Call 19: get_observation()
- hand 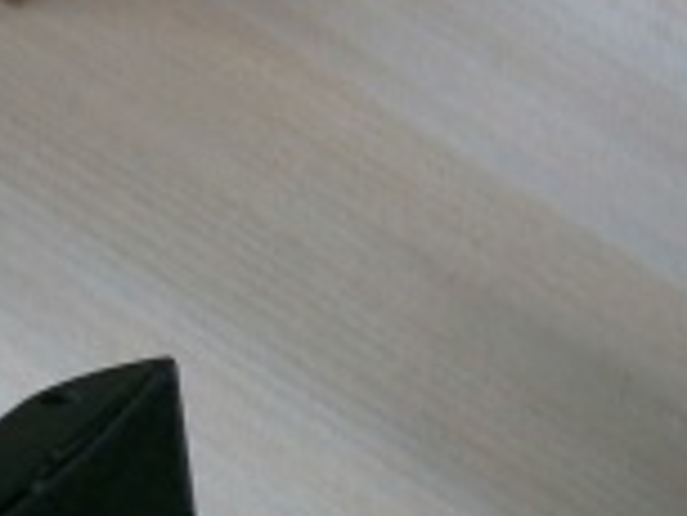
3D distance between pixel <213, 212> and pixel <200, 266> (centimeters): 0.9
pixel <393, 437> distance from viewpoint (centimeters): 15.9
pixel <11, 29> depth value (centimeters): 19.0
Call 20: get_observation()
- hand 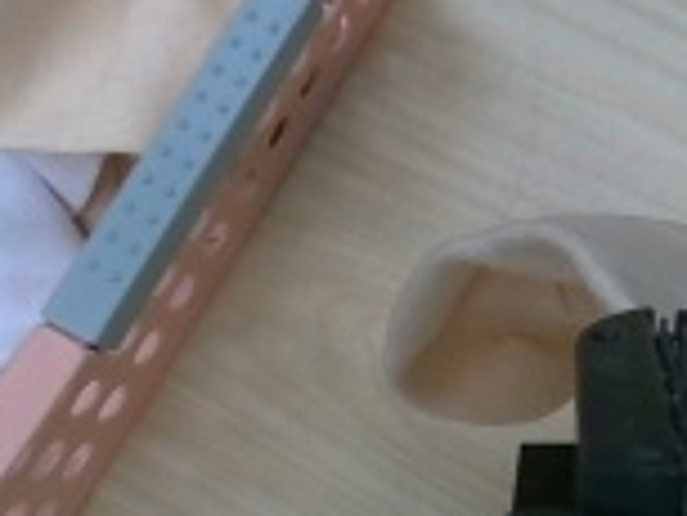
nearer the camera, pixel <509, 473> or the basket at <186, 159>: basket at <186, 159>
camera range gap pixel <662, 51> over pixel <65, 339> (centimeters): 8.0
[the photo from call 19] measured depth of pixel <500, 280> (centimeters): 15.9
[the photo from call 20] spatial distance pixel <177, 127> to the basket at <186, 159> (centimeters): 0.6
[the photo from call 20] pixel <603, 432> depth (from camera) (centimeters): 8.1
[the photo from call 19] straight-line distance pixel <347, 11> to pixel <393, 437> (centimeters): 7.3
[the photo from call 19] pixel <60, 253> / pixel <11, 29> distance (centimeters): 4.1
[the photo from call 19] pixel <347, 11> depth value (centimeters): 17.4
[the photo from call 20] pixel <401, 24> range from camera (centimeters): 27.8
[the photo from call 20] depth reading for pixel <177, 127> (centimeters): 18.9
